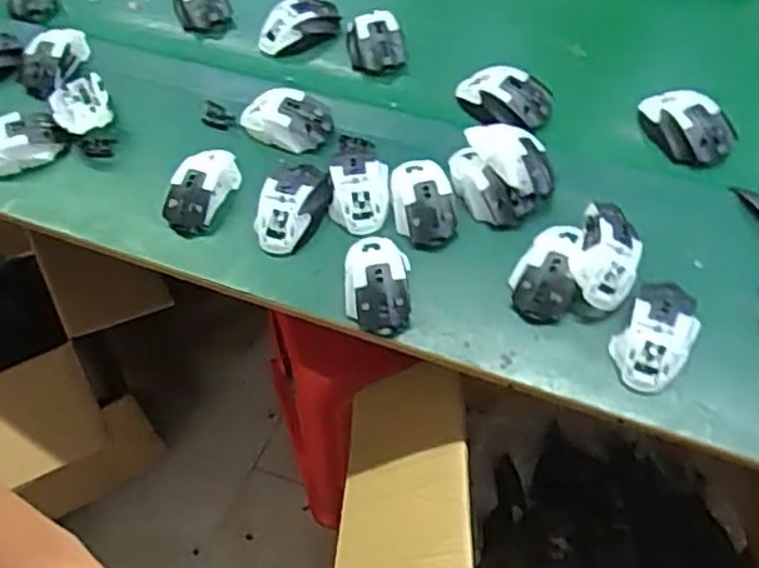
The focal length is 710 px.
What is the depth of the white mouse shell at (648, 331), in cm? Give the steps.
Endpoints: (683, 290), (628, 389)
Actual size ~ 10.9 cm
Size in pixels = sqrt((683 - 628)**2 + (389 - 290)**2) = 113 px
Depth = focal length * actual size / size in pixels = 710 * 10.9 / 113 = 68.5 cm
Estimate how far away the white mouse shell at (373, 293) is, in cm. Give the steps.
Endpoints: (377, 236), (378, 336)
Actual size ~ 10.3 cm
Size in pixels = sqrt((378 - 377)**2 + (336 - 236)**2) = 100 px
Depth = focal length * actual size / size in pixels = 710 * 10.3 / 100 = 73.1 cm
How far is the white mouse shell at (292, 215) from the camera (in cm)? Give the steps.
Endpoints: (290, 164), (290, 255)
Actual size ~ 10.1 cm
Size in pixels = 255 - 164 = 91 px
Depth = focal length * actual size / size in pixels = 710 * 10.1 / 91 = 78.8 cm
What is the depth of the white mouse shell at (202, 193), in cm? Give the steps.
Endpoints: (229, 151), (173, 230)
Actual size ~ 11.1 cm
Size in pixels = sqrt((229 - 173)**2 + (230 - 151)**2) = 97 px
Depth = focal length * actual size / size in pixels = 710 * 11.1 / 97 = 81.2 cm
